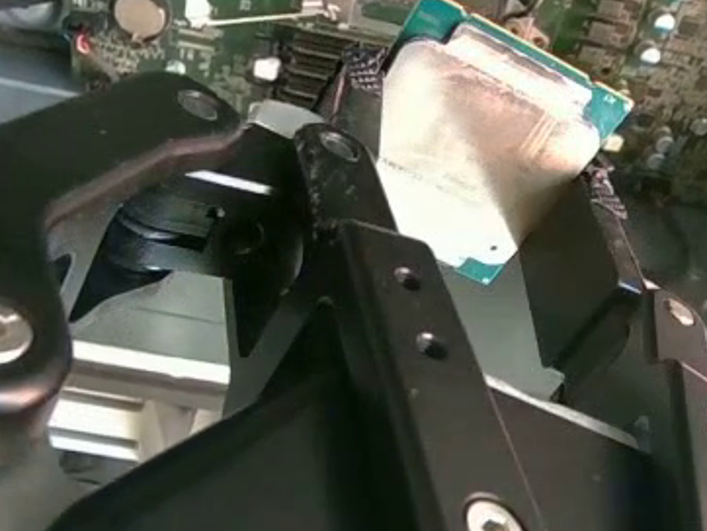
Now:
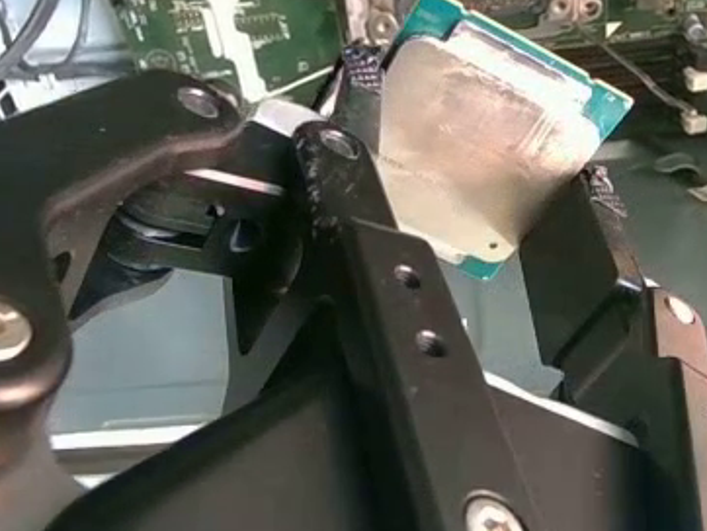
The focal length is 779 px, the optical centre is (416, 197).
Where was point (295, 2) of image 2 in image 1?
out of view
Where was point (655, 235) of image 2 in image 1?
hidden
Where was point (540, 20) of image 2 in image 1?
hidden
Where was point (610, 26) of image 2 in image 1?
hidden
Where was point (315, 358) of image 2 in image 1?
on the gripper
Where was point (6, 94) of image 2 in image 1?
out of view
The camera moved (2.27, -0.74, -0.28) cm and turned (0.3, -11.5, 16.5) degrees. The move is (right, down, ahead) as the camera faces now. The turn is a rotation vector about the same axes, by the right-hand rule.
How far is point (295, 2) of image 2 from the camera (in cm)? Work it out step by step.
In image 1: out of view, so can't triangulate
Depth ≈ 30.9 cm
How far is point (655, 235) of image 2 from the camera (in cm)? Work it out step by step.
In image 1: hidden, so can't triangulate
Depth ≈ 29.7 cm
